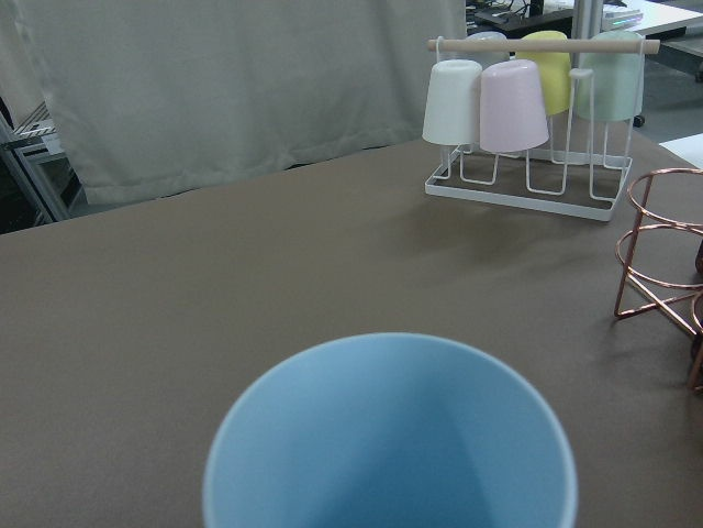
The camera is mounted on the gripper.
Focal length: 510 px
Has the point at [621, 41] got more than 26 centimeters of space between it and the camera? Yes or no?
yes
So how far away from us is the point at [3, 380] in this picture? Answer in cm.
51.9
please estimate depth for the point at [75, 243]
Answer in cm.
72.5
